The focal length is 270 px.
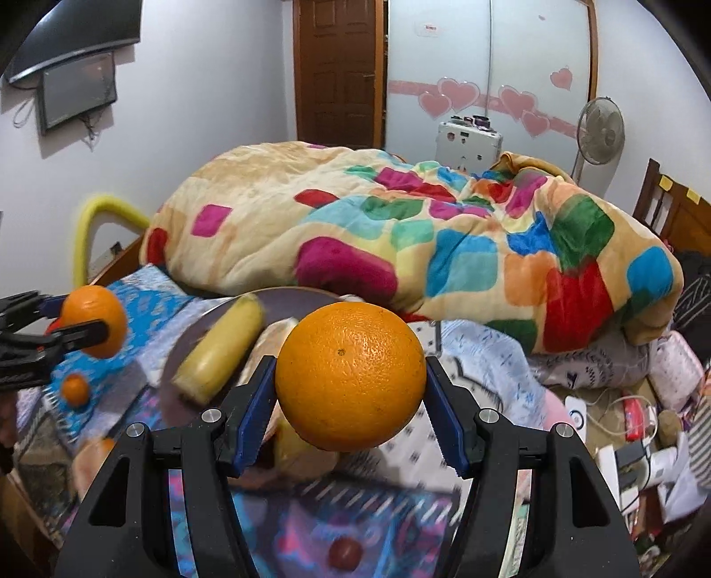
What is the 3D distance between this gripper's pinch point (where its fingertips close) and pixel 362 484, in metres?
0.091

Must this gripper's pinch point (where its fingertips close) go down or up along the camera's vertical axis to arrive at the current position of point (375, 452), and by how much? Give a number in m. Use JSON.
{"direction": "down", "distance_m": 0.072}

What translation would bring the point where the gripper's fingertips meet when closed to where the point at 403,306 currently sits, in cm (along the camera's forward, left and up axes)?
(27.4, -8.2, 2.0)

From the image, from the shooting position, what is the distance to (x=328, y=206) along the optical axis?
469mm

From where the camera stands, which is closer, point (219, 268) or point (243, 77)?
point (219, 268)

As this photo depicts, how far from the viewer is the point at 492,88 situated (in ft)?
3.947

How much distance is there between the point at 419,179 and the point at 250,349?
0.758m

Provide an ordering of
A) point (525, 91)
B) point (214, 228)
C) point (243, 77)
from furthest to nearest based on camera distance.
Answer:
point (243, 77) > point (525, 91) > point (214, 228)

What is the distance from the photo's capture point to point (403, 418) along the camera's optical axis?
9.6cm

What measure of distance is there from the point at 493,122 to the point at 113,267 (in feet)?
6.758

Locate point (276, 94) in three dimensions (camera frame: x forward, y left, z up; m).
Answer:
(1.969, 0.650, 1.825)

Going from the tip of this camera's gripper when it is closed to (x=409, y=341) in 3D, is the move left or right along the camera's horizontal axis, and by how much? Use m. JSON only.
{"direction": "right", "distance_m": 0.024}

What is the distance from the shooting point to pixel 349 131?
7.338ft

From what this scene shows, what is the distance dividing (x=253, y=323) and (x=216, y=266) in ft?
0.943

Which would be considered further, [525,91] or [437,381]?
[525,91]

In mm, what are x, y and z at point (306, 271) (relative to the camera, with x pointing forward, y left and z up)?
(389, 58, 33)

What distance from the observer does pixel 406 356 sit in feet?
0.333

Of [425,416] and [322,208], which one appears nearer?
[425,416]

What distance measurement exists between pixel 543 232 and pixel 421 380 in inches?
21.07

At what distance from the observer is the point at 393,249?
43.5 cm

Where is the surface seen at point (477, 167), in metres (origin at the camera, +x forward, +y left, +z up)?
(1.278, -0.714, 0.700)

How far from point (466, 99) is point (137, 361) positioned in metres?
1.995

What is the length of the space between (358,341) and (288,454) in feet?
0.268

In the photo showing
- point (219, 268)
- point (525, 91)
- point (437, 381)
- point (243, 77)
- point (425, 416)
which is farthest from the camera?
point (243, 77)

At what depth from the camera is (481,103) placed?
130.5cm

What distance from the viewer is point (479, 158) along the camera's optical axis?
124.5 cm

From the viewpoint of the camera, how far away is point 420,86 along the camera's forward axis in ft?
4.502
